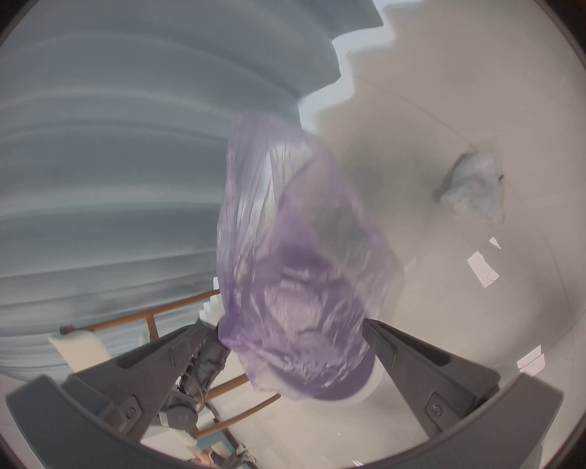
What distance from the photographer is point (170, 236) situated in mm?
428

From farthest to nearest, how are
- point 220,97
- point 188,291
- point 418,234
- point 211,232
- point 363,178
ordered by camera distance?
point 188,291 → point 211,232 → point 363,178 → point 418,234 → point 220,97

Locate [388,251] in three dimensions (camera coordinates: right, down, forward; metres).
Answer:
(0.193, 0.032, 0.322)

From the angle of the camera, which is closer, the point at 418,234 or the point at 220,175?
the point at 418,234

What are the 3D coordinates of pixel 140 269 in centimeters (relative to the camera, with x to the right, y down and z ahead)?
(-52.3, 11.4, 46.3)

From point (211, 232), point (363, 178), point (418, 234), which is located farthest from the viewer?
point (211, 232)

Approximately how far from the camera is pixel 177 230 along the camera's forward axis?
1.461 ft

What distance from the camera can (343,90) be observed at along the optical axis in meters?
0.324

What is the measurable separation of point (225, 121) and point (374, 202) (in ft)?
1.152

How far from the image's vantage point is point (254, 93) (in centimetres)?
28.2

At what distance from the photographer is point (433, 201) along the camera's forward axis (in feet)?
0.828

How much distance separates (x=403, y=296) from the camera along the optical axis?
0.298 m

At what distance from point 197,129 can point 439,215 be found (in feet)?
1.697

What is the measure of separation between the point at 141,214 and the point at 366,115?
597 millimetres

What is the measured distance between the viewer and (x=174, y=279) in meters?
0.630

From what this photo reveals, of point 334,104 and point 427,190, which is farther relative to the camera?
point 334,104

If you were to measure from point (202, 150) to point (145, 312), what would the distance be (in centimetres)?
59.9

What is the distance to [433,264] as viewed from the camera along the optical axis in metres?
0.258

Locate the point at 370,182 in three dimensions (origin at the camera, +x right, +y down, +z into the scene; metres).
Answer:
(0.156, -0.105, 0.327)

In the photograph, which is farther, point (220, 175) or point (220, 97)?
point (220, 175)

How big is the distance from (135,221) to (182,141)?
0.247 m

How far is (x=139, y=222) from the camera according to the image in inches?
14.39

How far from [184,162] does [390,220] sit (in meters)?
0.451
